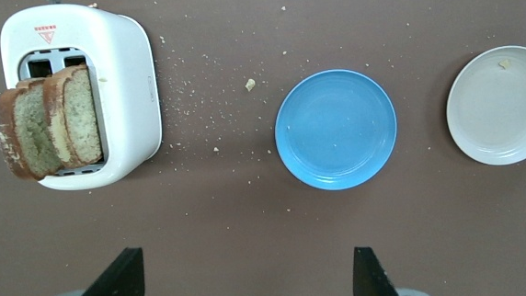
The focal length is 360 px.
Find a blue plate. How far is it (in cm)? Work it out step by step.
Location: (336, 125)
Edges: (275, 130), (395, 130)
Size in the image = 395 - 275 = 120 px
True size ~ 19.8 cm
Distance = focal length * true size / size in the image = 360 * 19.8 / 120 = 59.4 cm
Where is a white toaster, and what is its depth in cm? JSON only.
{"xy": [45, 39], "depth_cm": 40.2}
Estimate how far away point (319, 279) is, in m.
0.644
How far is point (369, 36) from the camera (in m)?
0.577
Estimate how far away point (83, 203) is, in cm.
60.2
